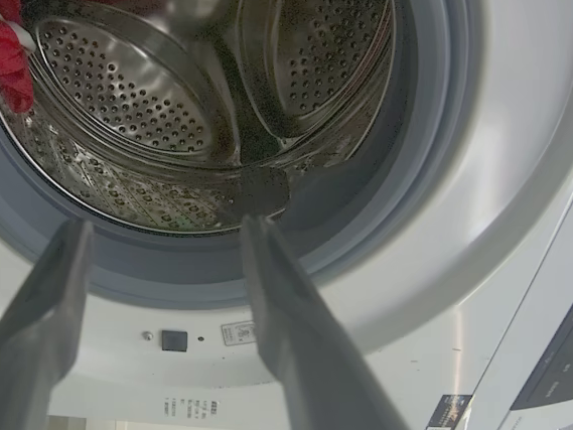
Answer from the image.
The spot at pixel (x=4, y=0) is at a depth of 18 in.
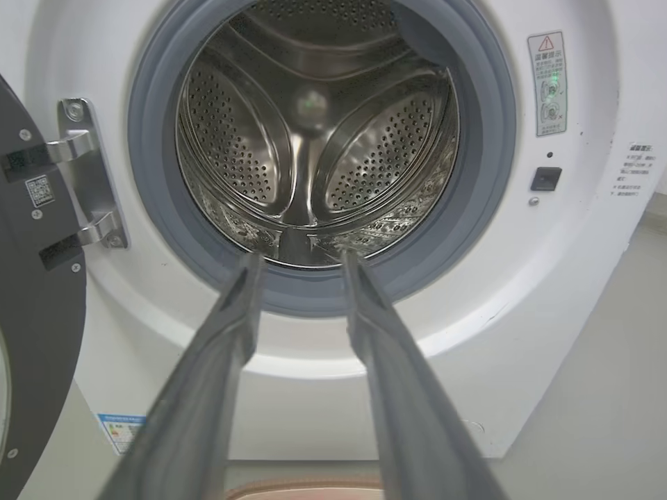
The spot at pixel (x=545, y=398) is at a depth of 27 in.
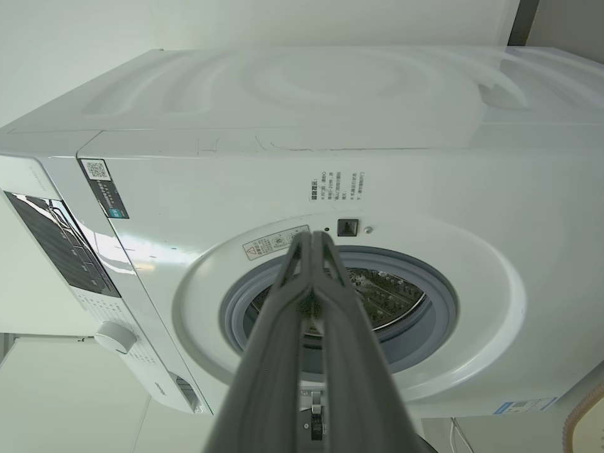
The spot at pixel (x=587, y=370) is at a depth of 21 in.
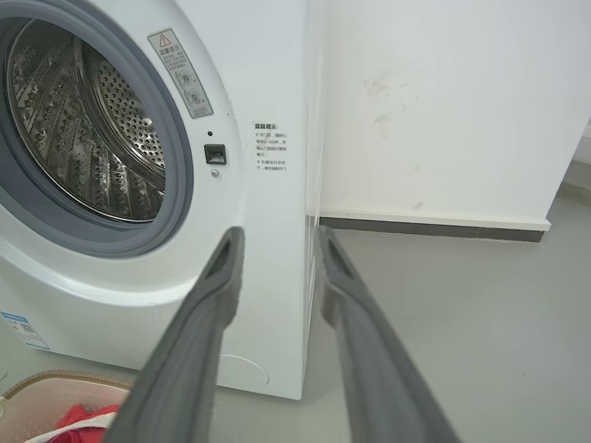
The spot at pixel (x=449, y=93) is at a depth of 31 in.
